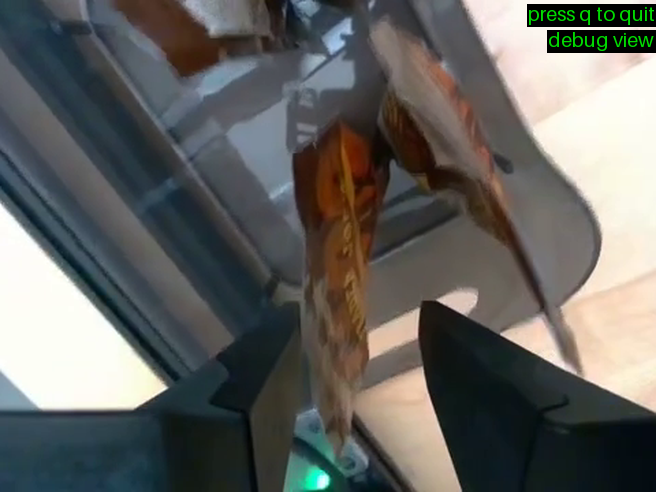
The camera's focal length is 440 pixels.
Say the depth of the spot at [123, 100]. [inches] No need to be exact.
8 in

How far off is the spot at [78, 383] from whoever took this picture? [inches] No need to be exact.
11 in

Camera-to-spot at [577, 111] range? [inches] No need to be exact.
7 in

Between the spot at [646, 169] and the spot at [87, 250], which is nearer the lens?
the spot at [646, 169]

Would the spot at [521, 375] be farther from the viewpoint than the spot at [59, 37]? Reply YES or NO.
NO

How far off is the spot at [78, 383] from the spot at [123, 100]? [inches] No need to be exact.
7 in

